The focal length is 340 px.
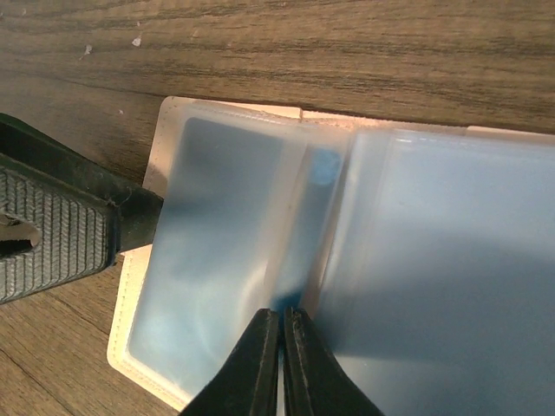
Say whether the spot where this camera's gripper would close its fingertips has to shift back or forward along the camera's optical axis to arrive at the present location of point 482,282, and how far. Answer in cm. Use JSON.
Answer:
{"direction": "back", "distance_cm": 1.8}

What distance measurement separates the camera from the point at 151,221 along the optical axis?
120 millimetres

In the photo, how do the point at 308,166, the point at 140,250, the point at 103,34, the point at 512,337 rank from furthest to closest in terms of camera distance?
1. the point at 103,34
2. the point at 140,250
3. the point at 308,166
4. the point at 512,337

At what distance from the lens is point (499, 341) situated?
75 mm

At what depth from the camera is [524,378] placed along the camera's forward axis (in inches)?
2.88

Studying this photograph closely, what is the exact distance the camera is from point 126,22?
14.6cm

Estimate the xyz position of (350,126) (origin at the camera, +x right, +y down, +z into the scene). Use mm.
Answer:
(21, -23, 95)

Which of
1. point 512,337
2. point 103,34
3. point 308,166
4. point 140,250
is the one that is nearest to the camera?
point 512,337

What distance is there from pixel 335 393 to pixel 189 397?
0.077m

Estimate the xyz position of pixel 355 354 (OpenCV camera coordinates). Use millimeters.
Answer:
(21, 39, 90)

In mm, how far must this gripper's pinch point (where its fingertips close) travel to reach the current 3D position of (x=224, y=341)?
22

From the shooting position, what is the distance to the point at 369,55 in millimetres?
96

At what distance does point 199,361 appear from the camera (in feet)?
0.362

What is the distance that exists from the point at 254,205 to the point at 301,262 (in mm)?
23

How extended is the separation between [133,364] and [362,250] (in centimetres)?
9.7

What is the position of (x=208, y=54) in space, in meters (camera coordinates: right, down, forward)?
(-0.025, -0.056, 0.123)

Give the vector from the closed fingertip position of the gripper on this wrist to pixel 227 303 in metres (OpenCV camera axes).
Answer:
(-0.017, -0.004, 0.011)

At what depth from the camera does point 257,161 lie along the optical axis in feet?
0.345

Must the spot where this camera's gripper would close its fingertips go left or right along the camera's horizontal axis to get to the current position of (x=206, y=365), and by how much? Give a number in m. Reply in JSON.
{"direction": "left", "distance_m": 0.024}

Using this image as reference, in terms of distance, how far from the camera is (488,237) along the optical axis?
0.077 m

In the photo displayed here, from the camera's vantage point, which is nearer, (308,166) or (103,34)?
(308,166)

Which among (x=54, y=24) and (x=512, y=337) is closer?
(x=512, y=337)

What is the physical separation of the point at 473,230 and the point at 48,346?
6.97 inches

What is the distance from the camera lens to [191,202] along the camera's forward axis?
0.379 ft

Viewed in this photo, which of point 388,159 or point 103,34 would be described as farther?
point 103,34

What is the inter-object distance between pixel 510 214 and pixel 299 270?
5.4cm
